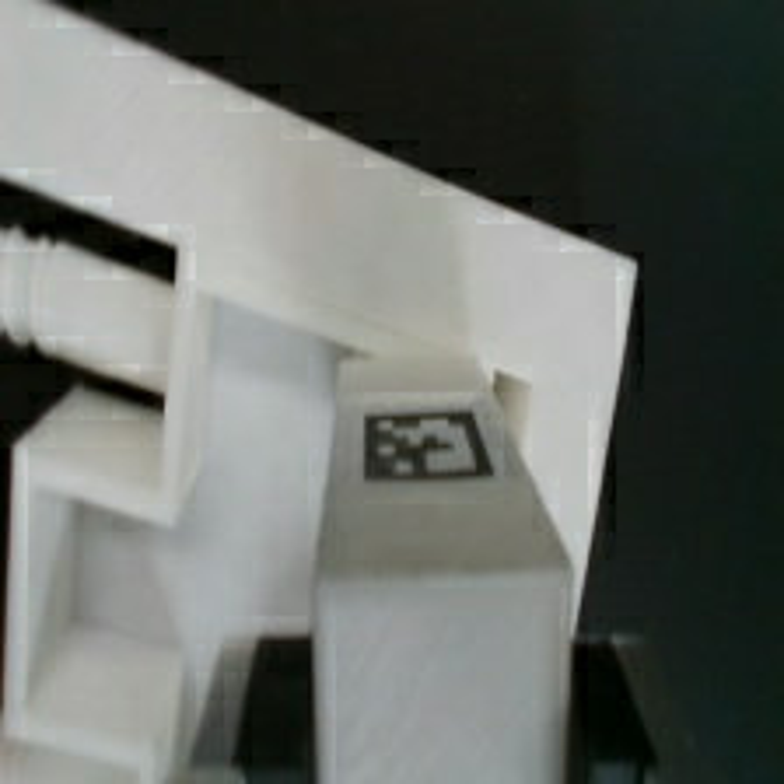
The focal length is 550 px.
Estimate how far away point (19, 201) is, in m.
0.138
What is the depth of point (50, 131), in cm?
11.2
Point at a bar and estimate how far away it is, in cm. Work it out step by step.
Pixel: (435, 561)
Edges: (320, 570), (568, 570)
Size in the image = 568 - 320 = 248 px
True size ≈ 2.9 cm
Depth = focal length · true size / size in the image = 550 · 2.9 / 248 = 6.4 cm
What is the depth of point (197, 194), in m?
0.116
